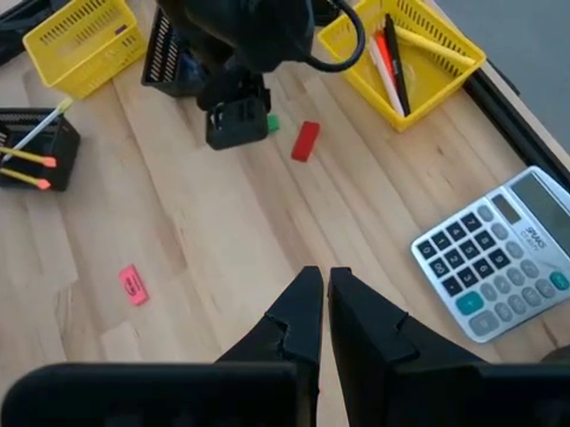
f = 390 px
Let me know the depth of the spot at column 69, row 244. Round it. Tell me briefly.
Somewhere near 51 centimeters.
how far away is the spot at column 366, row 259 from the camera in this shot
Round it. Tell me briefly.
Maybe 42 centimeters.
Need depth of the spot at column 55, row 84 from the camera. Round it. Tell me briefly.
I'd say 52 centimeters.
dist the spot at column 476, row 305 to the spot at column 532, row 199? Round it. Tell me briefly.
I get 11 centimeters.
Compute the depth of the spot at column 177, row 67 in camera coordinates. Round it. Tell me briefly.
54 centimeters from the camera.
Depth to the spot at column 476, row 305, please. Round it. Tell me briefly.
36 centimeters from the camera.
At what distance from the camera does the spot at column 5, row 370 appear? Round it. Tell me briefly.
The spot at column 5, row 370 sits about 48 centimeters away.
